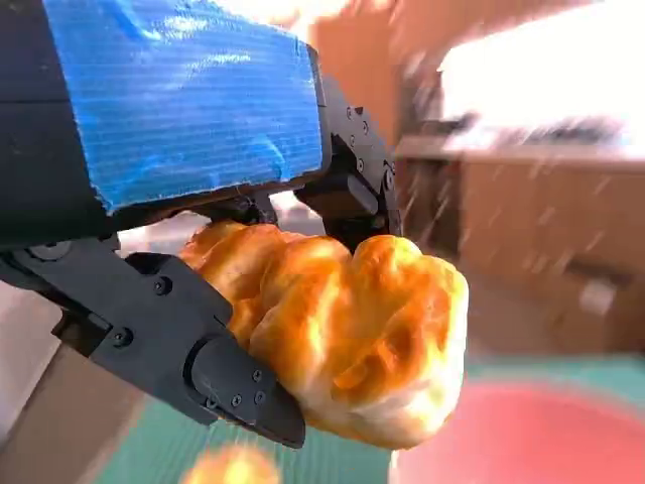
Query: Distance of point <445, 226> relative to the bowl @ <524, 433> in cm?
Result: Estimated: 258 centimeters.
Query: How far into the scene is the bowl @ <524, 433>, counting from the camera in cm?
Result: Its depth is about 30 centimeters.
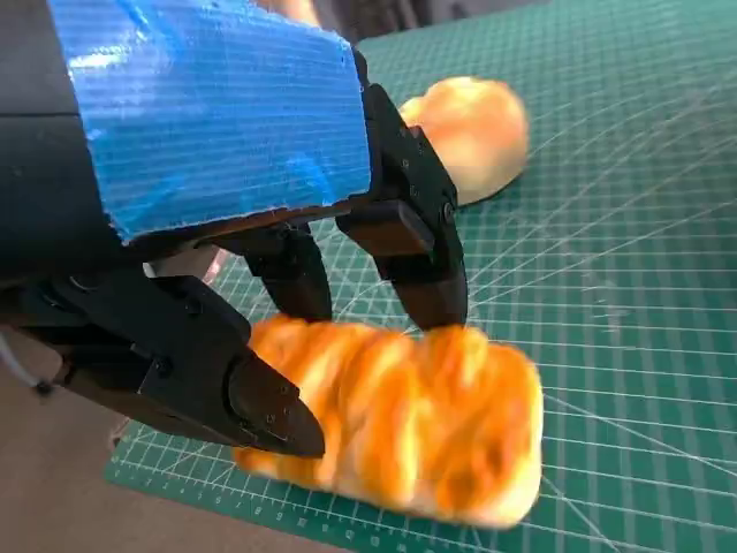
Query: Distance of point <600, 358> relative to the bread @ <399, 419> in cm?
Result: Estimated: 9 centimeters.
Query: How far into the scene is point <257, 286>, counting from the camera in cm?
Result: Its depth is about 25 centimeters.
